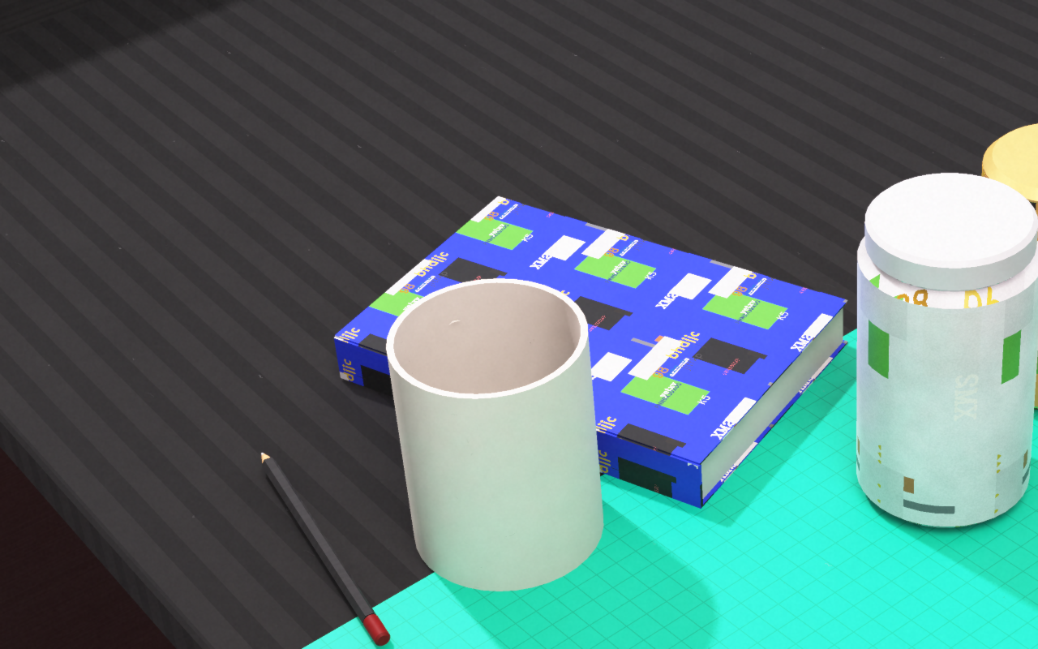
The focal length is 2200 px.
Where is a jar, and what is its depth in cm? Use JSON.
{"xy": [946, 349], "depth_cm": 91.0}
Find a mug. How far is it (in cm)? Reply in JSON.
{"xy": [499, 450], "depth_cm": 91.9}
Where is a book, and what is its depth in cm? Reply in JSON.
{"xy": [652, 340], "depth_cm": 106.2}
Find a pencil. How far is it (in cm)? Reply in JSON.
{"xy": [326, 552], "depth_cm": 98.5}
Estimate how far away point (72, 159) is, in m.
1.304
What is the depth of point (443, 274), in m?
1.123
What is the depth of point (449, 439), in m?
0.920
